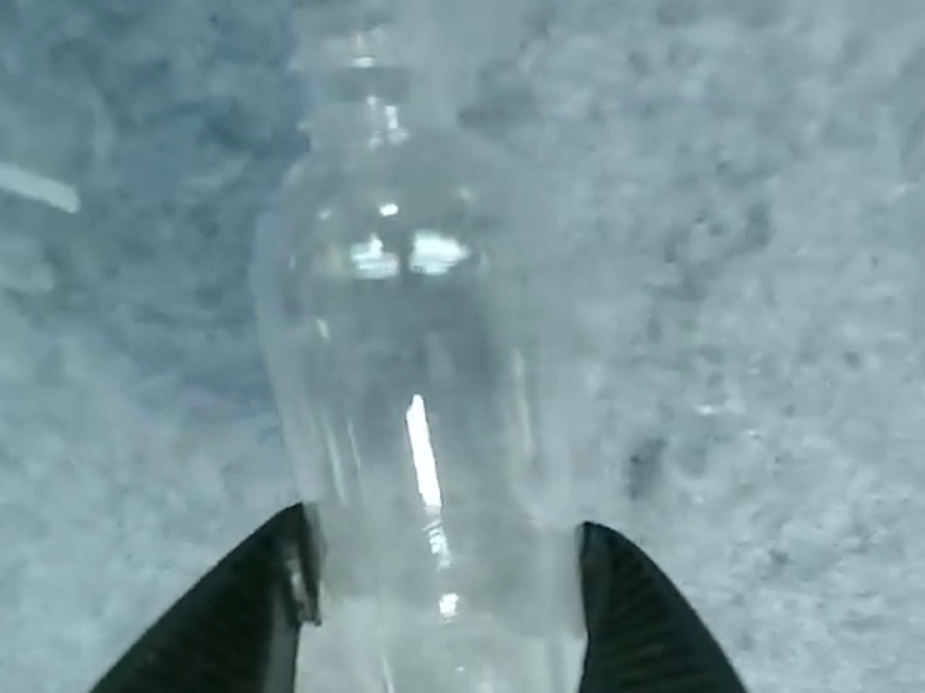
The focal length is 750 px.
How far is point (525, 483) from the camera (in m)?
0.127
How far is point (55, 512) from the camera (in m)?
0.151
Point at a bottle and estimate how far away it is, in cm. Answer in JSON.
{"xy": [407, 342], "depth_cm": 11.6}
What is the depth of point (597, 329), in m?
0.121
